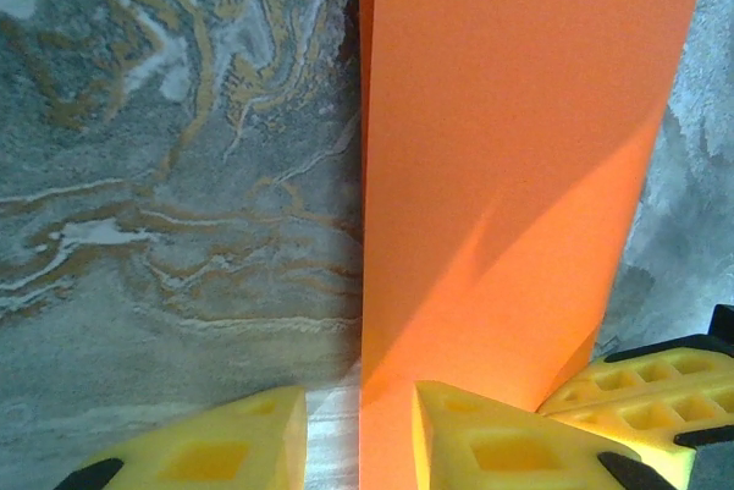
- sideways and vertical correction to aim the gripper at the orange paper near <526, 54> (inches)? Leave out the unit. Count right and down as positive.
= +1.3, -2.4
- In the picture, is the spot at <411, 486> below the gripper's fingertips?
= yes
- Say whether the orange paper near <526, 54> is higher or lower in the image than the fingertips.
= higher
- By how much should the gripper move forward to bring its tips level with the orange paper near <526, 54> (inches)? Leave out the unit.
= 1.2
